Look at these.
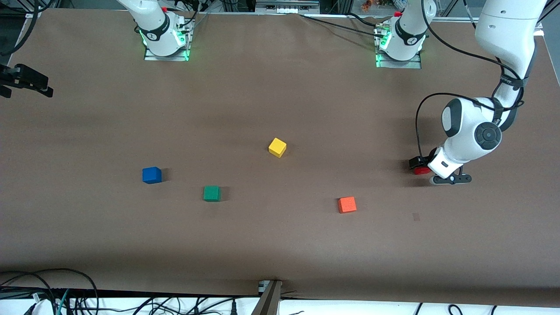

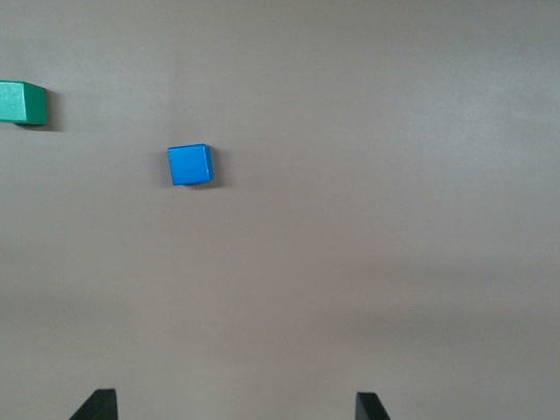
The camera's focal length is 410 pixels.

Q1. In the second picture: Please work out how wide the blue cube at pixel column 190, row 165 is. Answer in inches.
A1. 2.2in

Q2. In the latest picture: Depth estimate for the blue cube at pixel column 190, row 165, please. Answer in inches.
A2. 21.0in

